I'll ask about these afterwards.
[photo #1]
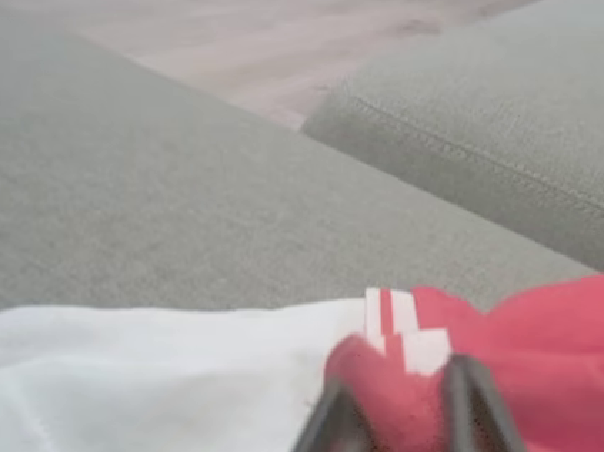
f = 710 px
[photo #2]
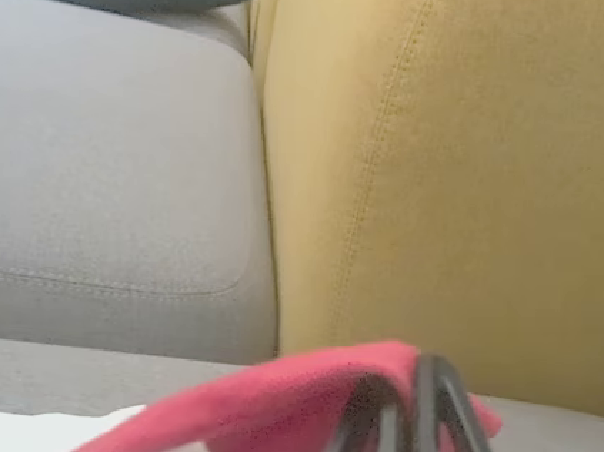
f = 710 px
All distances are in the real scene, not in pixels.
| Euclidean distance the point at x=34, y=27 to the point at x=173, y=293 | 0.78 meters |
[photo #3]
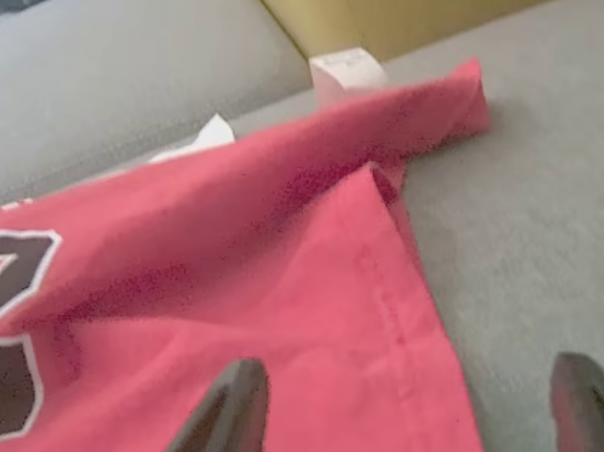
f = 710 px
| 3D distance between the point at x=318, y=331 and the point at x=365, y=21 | 0.43 meters |
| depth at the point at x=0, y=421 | 0.23 meters |
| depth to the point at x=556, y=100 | 0.31 meters |
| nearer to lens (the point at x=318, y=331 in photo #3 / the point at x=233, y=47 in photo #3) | The point at x=318, y=331 in photo #3 |
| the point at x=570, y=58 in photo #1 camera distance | 0.60 meters |
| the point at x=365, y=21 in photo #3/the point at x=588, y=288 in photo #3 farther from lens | The point at x=365, y=21 in photo #3 |
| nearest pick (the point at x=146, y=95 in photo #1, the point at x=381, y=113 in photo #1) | The point at x=146, y=95 in photo #1 |
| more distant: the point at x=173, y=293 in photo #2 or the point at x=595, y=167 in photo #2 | The point at x=173, y=293 in photo #2 |
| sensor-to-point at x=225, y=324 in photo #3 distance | 0.23 meters |
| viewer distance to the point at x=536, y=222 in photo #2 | 0.50 meters |
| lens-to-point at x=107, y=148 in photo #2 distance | 0.76 meters |
